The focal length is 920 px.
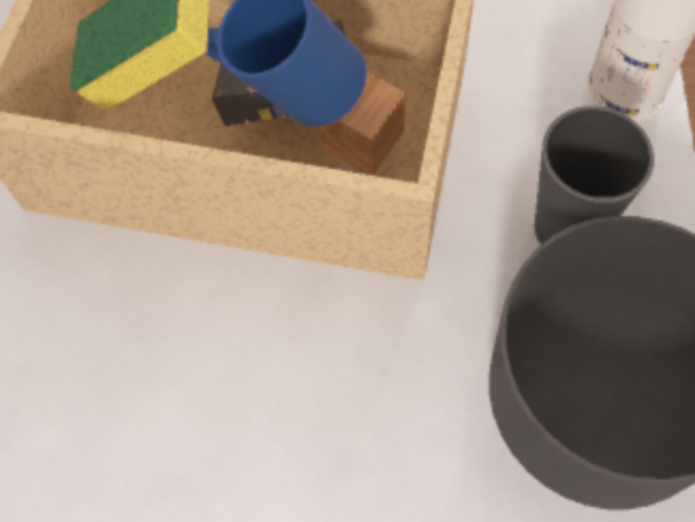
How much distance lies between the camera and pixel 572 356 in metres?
0.638

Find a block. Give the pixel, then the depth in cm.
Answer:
[366, 127], 65.9 cm

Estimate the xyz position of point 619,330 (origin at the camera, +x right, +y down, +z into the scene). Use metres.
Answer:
(0.193, 0.049, 0.645)

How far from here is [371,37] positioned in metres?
0.732

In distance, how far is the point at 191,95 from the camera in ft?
2.430

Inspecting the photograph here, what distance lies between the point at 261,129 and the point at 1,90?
0.624 ft

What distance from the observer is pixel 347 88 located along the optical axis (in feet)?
1.982

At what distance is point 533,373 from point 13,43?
41.0 cm

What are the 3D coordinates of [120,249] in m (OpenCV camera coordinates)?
(-0.163, -0.009, 0.689)

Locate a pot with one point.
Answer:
(681, 388)

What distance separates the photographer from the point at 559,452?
526mm

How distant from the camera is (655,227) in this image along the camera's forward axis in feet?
1.912

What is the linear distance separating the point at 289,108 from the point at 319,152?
115 mm

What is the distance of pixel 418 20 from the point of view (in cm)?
70.0

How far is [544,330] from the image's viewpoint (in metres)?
0.647
